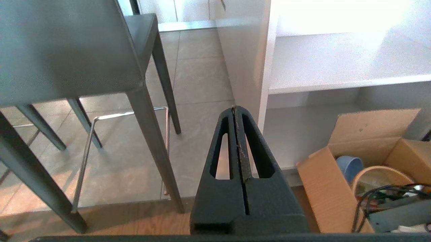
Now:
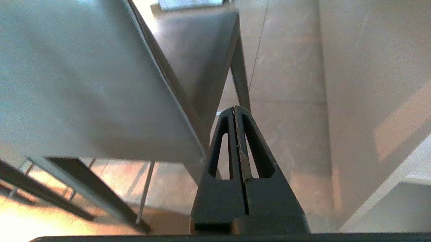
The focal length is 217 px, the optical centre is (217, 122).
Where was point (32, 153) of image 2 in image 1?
out of view
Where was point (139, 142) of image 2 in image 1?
[96, 65]
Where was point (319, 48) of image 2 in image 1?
[223, 65]
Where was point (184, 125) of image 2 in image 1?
[131, 46]
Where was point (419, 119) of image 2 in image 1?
[260, 42]
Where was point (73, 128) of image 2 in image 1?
[40, 54]
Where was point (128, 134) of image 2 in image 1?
[89, 56]
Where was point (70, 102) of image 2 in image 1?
[47, 24]
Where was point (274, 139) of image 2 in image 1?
[199, 129]
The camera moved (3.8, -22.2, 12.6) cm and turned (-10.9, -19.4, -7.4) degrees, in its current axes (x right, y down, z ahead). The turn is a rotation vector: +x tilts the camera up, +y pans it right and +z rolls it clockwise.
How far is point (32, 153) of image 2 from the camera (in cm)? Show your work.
Same point in image 1: out of view, so can't triangulate
Depth by eye: about 35.7 cm
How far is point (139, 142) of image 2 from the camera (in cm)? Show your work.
Same point in image 1: (96, 65)
Lens distortion: small
Corrected for the turn = (96, 65) rotated by (10.9, 19.4, 7.4) degrees = (185, 17)
Parallax in y = 17 - 142 = -125 px
Pixels from centre = 17 - 122 = -105 px
Depth = (focal length * move down - pixels from centre * move ahead) / parallax = (217 * (-22.2) - (-105) * 12.6) / (-125) = (-4817.4 - (-1323)) / (-125) = -3494.4 / (-125) = 28.0 cm
